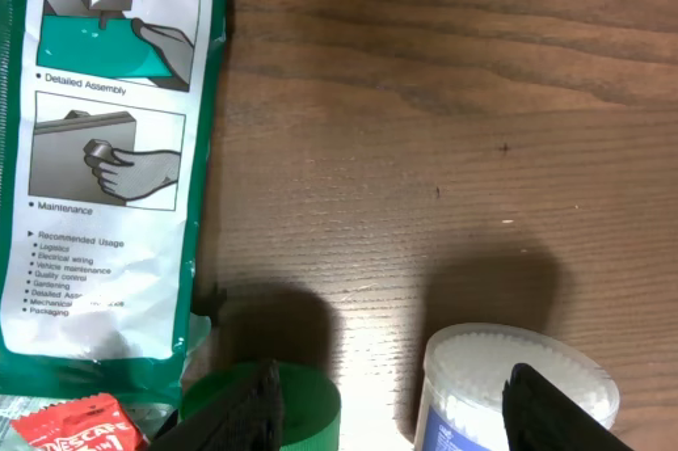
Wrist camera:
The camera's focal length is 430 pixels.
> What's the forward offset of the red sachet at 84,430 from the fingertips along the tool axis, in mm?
I'd say 41 millimetres.
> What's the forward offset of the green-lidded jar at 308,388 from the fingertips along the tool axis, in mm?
I'd say 68 millimetres.
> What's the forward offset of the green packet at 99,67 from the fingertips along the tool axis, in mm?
I'd say 99 millimetres.
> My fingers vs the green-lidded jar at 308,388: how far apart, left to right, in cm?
3.9 centimetres to the left, approximately.
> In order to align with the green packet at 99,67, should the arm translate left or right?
I'm going with left.
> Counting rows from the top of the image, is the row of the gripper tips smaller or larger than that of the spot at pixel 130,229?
The row number is larger for the gripper tips.
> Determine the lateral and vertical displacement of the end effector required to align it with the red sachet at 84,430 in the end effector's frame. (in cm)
To center the red sachet at 84,430 on the tool axis, the gripper moves 11.9 centimetres to the left and 6.6 centimetres down.
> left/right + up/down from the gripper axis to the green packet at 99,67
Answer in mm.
Move 111 millimetres to the left and 60 millimetres up.
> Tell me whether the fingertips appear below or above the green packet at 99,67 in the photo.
In the photo, the fingertips are below the green packet at 99,67.
